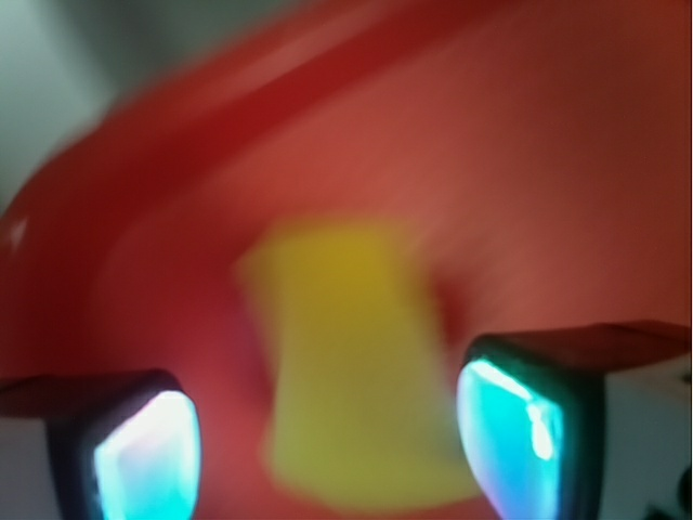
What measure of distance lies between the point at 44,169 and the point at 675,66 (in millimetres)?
187

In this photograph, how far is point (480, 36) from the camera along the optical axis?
0.091 m

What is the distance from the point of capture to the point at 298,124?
0.293 feet

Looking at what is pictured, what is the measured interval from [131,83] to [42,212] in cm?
3.9

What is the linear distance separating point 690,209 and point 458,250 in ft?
0.265

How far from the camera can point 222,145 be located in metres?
0.087

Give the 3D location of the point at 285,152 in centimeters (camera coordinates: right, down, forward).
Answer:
(-1.1, -2.8, 9.0)

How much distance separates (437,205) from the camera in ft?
0.306

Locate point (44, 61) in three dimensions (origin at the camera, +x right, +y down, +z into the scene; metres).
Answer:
(-0.073, -0.053, 0.083)

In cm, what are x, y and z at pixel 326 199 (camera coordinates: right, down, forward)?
(-0.1, -1.7, 9.1)

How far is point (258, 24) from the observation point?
87 millimetres

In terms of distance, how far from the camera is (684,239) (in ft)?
0.328

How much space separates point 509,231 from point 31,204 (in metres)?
0.124

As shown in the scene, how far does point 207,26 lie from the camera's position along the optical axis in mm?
87

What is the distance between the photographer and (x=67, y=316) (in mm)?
87

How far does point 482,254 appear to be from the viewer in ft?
0.312

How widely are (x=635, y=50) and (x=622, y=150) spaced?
0.107ft
